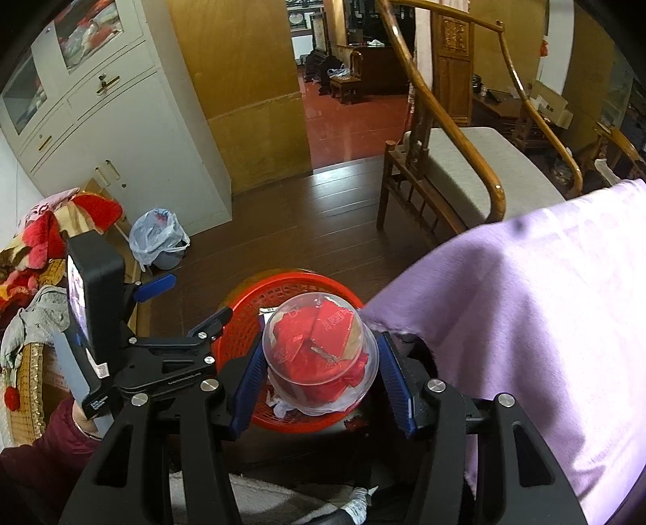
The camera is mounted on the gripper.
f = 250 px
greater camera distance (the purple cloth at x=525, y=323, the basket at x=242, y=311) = basket
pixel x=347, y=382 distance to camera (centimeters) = 9.8
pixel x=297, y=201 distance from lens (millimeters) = 1286
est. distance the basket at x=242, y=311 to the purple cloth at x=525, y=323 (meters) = 0.325
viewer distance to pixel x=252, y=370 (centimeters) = 8.9
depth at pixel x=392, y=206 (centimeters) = 118.9
